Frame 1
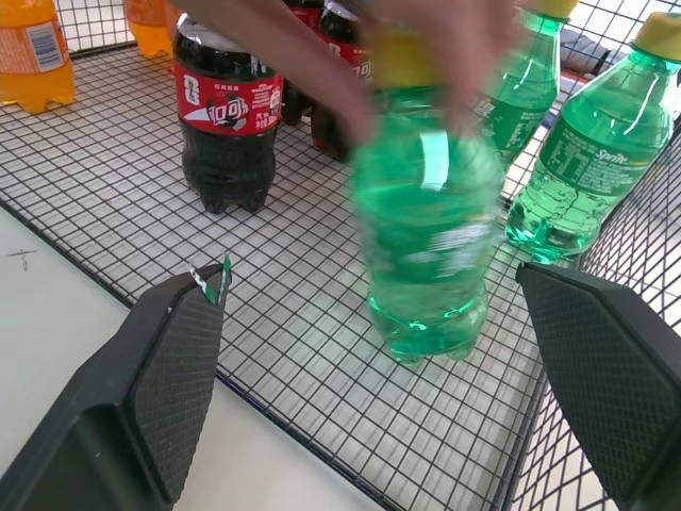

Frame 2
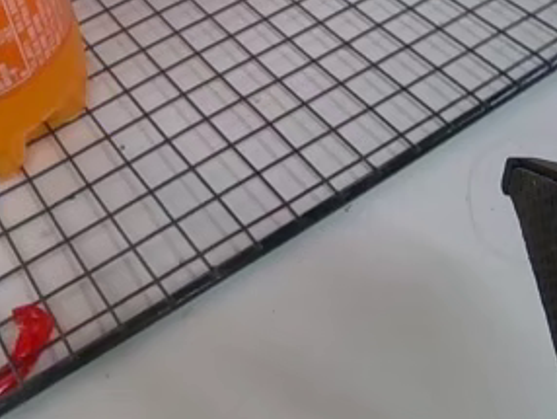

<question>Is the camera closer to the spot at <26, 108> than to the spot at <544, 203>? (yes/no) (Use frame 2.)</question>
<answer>no</answer>
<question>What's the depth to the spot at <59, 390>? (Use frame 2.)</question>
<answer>166 millimetres</answer>
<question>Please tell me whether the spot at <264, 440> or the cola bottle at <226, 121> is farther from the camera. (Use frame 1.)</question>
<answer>the cola bottle at <226, 121></answer>
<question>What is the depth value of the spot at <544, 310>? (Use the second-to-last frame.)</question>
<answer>90 millimetres</answer>
